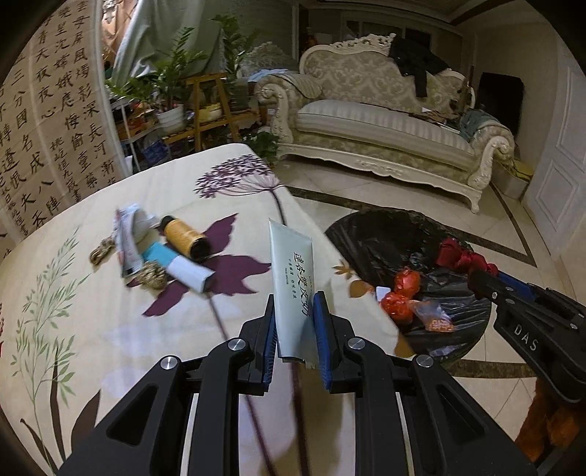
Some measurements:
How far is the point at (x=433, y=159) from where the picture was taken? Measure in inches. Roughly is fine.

47 in

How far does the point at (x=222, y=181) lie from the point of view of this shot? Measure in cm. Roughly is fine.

28 cm

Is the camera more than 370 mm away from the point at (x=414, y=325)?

No

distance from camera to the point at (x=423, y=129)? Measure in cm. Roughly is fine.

111 cm

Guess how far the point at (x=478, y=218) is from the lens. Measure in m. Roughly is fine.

1.24 m

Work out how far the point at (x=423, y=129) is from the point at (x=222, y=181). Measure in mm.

1394 mm

